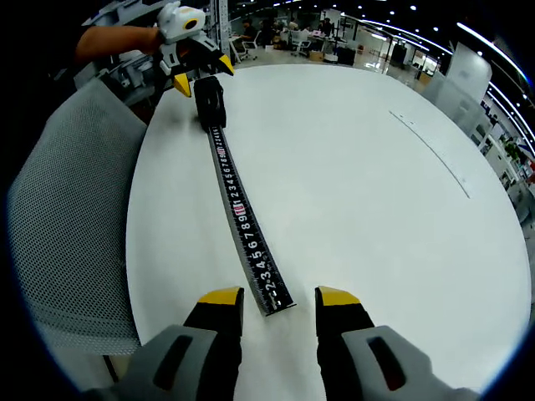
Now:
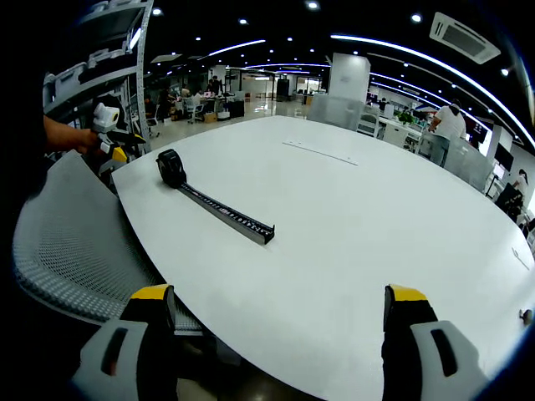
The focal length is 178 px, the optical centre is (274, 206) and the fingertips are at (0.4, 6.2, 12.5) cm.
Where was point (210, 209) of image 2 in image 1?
[219, 177]
